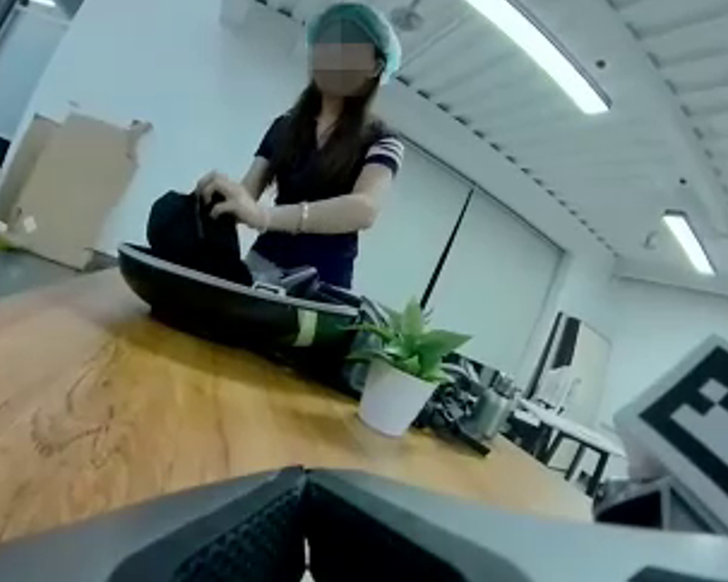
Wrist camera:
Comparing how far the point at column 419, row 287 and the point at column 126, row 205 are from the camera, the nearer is the point at column 126, row 205.
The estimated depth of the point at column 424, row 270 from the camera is 3.73m.
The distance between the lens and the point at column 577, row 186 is 3.57m.
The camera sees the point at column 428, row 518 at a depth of 0.08m.
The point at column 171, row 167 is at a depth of 2.49m.
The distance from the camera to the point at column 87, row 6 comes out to 1.91m.
